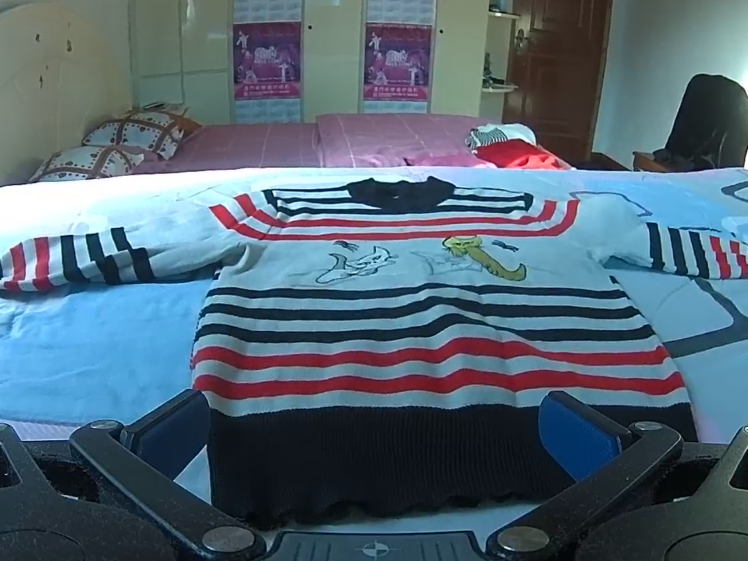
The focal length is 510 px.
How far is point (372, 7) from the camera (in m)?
2.555
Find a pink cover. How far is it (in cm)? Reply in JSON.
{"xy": [351, 138], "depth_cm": 185.1}
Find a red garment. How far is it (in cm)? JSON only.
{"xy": [508, 154], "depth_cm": 167.6}
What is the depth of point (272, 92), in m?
2.702
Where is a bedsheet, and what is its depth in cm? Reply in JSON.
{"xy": [736, 347], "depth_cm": 41.4}
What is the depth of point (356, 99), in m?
2.817
